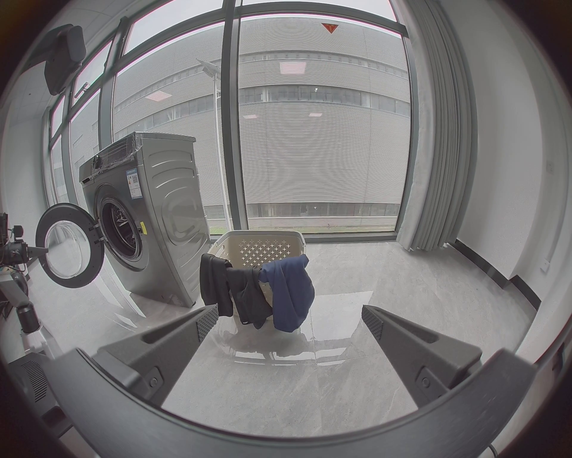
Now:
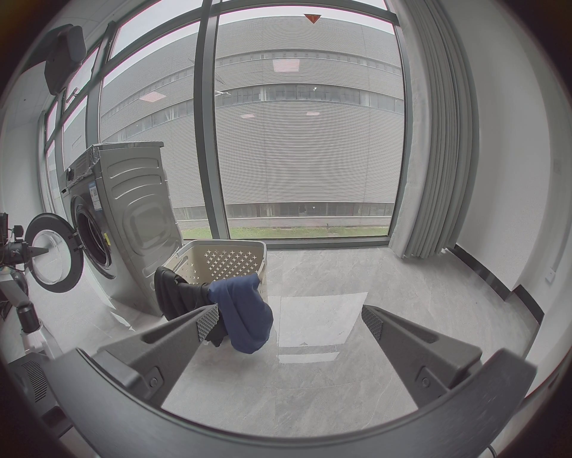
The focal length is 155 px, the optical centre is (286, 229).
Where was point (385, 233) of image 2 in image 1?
[392, 228]
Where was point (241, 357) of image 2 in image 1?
[279, 337]
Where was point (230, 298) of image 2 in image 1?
[283, 276]
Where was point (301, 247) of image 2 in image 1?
[318, 241]
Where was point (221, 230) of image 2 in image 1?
[243, 226]
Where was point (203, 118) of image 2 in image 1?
[230, 118]
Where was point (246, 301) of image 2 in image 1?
[297, 278]
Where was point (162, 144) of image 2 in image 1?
[194, 139]
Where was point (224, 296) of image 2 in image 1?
[279, 275]
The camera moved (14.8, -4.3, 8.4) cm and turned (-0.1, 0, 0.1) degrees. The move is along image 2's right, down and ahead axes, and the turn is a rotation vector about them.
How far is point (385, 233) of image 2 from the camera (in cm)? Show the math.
Match in image 1: (392, 228)
Lens distortion: too large to triangulate
Depth ≈ 126.5 cm
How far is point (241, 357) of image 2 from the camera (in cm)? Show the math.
Match in image 1: (279, 337)
Lens distortion: too large to triangulate
Depth ≈ 48.9 cm
